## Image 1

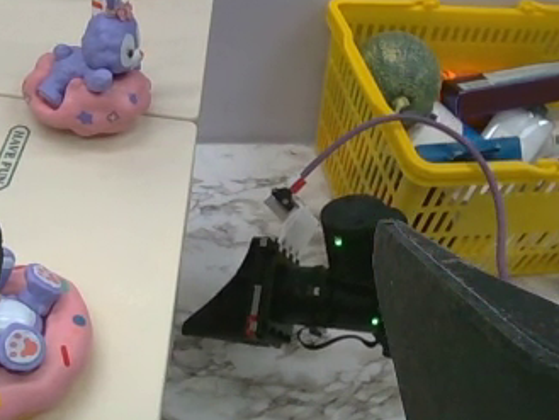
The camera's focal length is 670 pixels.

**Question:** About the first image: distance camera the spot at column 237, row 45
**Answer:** 87 cm

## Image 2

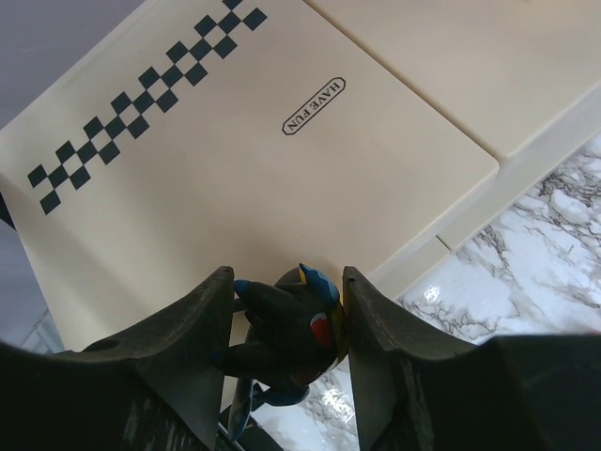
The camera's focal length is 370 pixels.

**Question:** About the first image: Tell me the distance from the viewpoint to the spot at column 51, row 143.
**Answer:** 32 cm

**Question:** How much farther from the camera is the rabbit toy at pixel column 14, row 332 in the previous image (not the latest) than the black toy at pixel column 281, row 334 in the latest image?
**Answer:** 10 cm

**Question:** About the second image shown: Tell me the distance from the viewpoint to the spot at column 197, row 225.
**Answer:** 19 cm

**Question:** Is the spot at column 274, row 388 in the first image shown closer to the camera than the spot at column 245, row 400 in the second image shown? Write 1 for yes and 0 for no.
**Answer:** 0

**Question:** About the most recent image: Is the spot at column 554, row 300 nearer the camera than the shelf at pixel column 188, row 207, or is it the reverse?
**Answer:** the shelf at pixel column 188, row 207

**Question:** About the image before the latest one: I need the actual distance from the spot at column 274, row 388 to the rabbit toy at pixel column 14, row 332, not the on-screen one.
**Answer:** 54 cm

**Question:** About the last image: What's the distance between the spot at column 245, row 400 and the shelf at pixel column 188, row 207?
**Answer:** 11 cm

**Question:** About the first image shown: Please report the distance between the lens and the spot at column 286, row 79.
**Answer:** 93 cm

